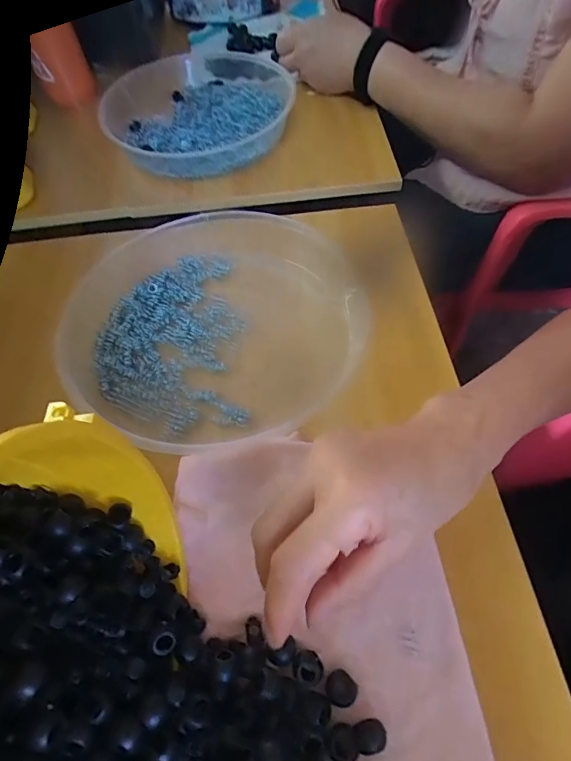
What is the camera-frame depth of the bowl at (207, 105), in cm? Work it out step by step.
Opposite edges: (98, 112), (290, 112)
Real size across the line of sight: about 23.0 cm
Size in pixels = 290 - 98 = 192 px
Focal length: about 440 px
Distance from the camera = focal length * real size / size in pixels = 440 * 23.0 / 192 = 52.7 cm
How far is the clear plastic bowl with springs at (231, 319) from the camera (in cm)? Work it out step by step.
Opposite edges: (57, 333), (370, 333)
Real size across the line of sight: about 25.6 cm
Size in pixels = 370 - 57 = 313 px
Distance from the camera = focal length * real size / size in pixels = 440 * 25.6 / 313 = 36.0 cm
